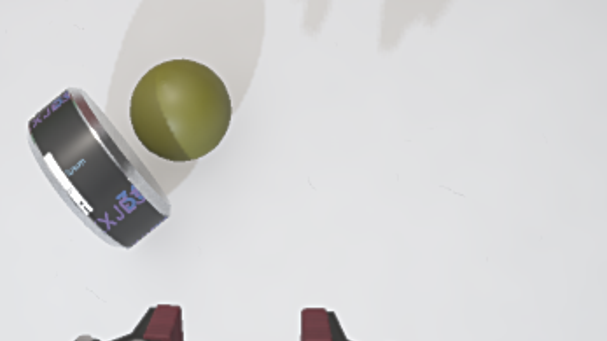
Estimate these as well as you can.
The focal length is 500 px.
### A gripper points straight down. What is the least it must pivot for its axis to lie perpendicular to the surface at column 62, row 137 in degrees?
6°

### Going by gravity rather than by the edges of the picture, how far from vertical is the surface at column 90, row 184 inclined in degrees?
49°

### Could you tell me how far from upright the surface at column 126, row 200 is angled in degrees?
27°

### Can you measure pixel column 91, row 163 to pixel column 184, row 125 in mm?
56 mm

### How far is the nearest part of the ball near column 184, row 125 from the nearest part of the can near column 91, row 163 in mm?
7 mm

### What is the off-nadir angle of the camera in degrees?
24°

